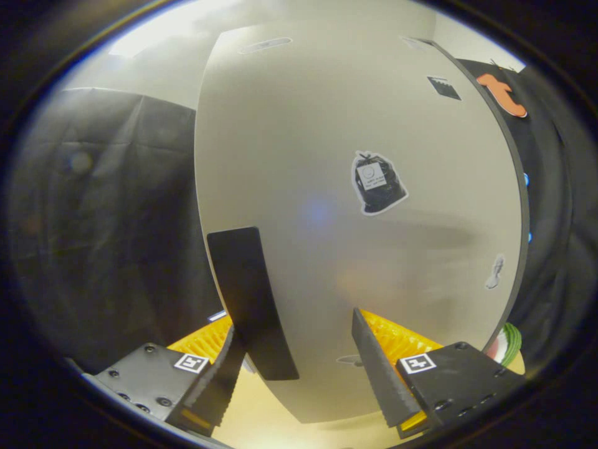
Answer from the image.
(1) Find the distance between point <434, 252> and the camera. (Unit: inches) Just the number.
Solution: 5.2
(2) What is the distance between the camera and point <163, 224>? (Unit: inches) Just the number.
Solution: 26.5
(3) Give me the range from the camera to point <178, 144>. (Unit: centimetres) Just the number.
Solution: 75.5
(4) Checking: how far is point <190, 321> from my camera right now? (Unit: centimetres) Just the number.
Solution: 67.4
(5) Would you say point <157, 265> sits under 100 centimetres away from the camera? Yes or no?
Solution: yes
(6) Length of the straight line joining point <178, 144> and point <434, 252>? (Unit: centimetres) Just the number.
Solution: 101.4
